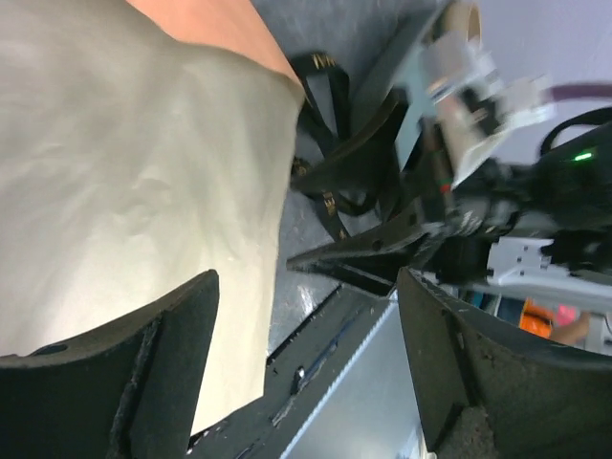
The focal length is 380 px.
The difference in camera distance, the spot at (240, 219) minus the spot at (441, 376), is 23.9 cm.
The difference in camera distance, the spot at (351, 350) minus the spot at (83, 188), is 30.2 cm.
The difference in camera distance, the spot at (265, 318) minus the spot at (225, 144), is 7.0 cm.
Seen from the camera, the spot at (233, 326) lies at a depth of 34.8 cm.
Going straight from the spot at (225, 144) to the spot at (441, 376) covers 26.3 cm.
